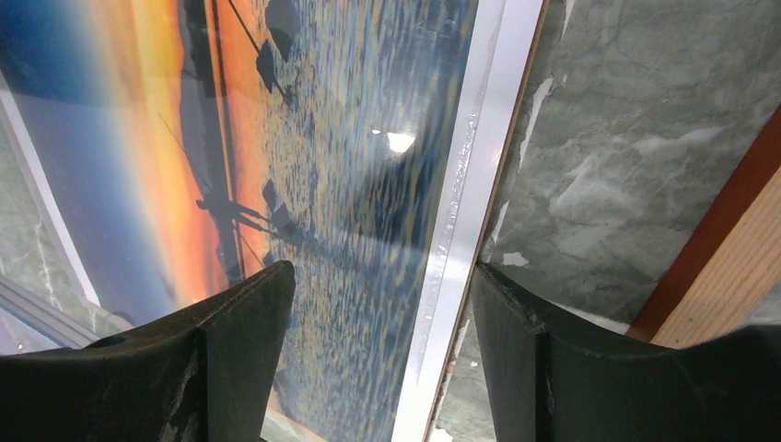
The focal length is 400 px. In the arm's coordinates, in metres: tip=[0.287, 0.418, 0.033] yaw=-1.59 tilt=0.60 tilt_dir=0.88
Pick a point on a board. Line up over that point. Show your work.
Board: at (239, 122)
Going straight down, the gripper lands at: (401, 249)
Error right in the image ≈ -0.076 m
Error up in the image ≈ 0.044 m
Image right, in the arm's axes = (cos(yaw), sin(yaw)) = (cos(-1.59), sin(-1.59)) = (-0.019, -1.000)
Image up, in the arm's axes = (-sin(yaw), cos(yaw)) = (1.000, -0.019)
Move = error right × image right + error up × image up = -0.076 × (-0.019, -1.000) + 0.044 × (1.000, -0.019) = (0.045, 0.075) m
Goal = tip + move = (0.287, 0.418) + (0.045, 0.075) = (0.332, 0.493) m
Distance to move = √(0.045² + 0.075²) = 0.087 m
Lined up already (within 0.02 m)? 0.087 ≥ 0.02, so no
